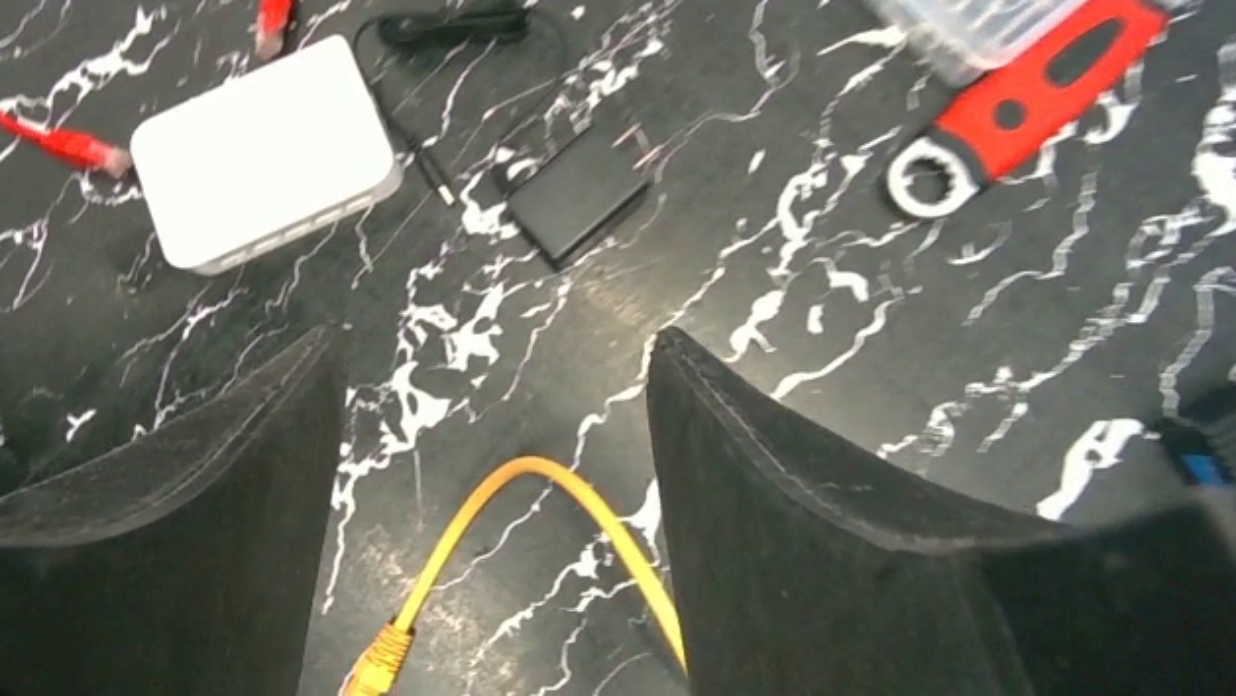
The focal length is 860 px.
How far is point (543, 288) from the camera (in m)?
0.36
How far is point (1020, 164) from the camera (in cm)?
34.5
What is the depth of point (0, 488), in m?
0.36
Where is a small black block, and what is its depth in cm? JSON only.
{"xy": [580, 195], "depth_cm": 33.8}
